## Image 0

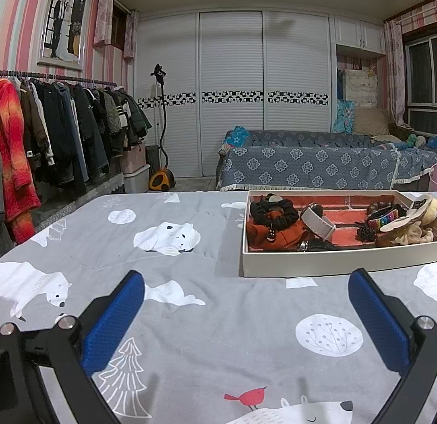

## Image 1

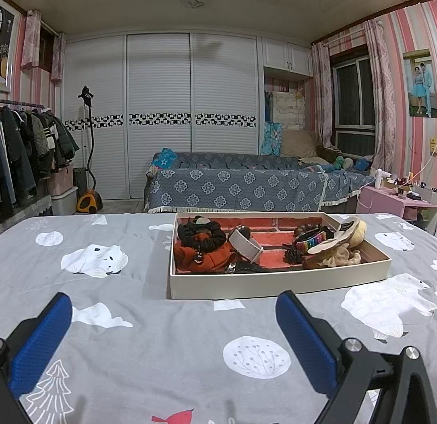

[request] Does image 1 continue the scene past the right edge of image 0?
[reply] Yes
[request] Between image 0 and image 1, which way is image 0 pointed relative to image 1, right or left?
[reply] Left
